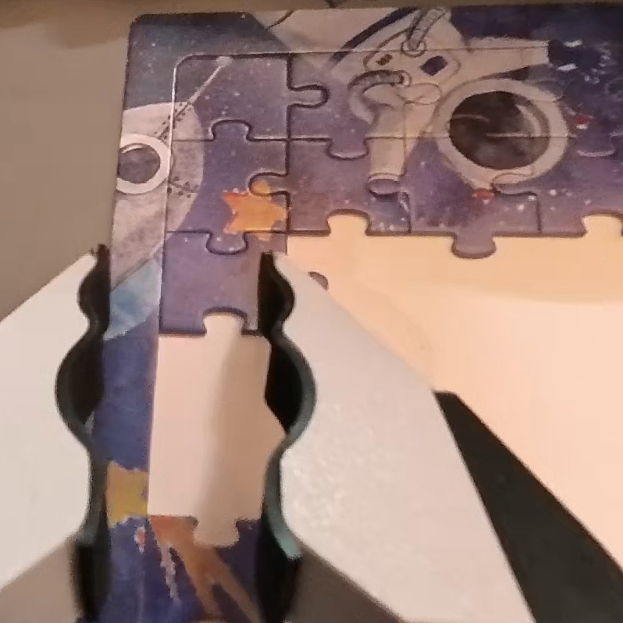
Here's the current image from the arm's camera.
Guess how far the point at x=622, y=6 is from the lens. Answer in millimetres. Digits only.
196
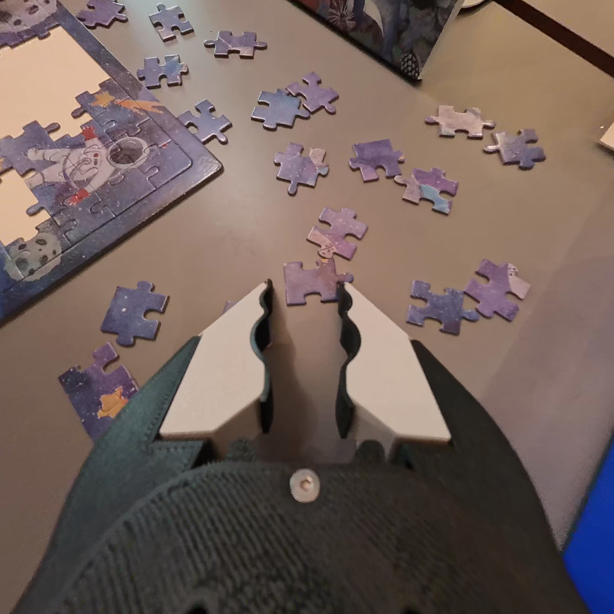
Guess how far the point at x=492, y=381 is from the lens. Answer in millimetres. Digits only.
142
